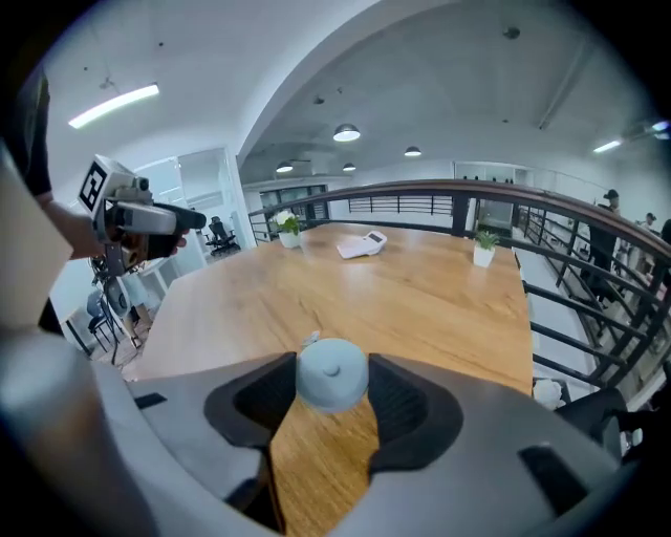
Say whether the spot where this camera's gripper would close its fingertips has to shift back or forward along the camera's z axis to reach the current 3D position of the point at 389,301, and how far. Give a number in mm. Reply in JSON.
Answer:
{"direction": "forward", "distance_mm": 166}

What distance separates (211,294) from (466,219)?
1.014 meters

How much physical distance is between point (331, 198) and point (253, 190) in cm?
528.8

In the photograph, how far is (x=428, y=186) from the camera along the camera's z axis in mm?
627

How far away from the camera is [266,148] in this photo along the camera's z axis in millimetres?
4246

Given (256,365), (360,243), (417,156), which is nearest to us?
(256,365)

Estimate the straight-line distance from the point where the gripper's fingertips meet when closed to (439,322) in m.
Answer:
0.196

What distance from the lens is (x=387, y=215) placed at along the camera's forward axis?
6579 mm

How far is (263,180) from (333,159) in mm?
2671

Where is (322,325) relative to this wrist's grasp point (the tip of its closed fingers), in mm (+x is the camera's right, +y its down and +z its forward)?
(-14, 28, 138)

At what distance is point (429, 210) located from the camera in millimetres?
5414

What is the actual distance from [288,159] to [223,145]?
3.371 m

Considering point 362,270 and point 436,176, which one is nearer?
point 362,270

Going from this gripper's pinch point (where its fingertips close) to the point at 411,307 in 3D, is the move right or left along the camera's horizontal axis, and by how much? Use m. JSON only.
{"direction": "right", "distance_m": 0.136}

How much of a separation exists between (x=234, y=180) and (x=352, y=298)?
10.991ft

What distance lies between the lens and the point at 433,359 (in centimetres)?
16.3

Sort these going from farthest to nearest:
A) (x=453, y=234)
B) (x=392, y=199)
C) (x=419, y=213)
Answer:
(x=392, y=199), (x=419, y=213), (x=453, y=234)

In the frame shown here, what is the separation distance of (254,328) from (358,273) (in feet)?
0.840

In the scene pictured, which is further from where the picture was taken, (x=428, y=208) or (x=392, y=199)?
(x=392, y=199)

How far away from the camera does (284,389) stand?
0.262ft

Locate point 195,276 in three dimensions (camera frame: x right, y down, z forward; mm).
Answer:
(-582, 7, 534)

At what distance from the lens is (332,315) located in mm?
262

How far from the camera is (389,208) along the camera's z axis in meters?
6.514

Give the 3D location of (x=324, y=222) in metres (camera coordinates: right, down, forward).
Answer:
(-0.098, -0.466, 1.381)

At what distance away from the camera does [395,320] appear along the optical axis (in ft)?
0.761

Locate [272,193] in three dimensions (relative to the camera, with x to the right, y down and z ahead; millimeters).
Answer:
(-2514, -3228, 5644)

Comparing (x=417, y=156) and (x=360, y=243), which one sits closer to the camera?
(x=360, y=243)
